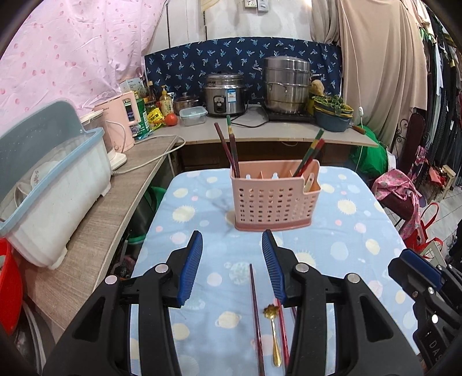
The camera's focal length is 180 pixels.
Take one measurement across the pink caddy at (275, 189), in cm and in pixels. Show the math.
Physical span ~ 15.9 cm
Opposite edges: (275, 160), (275, 231)
Span in pixels = 231 - 160 = 71 px
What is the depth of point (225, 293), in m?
0.29
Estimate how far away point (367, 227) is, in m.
0.36
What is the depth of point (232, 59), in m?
0.98
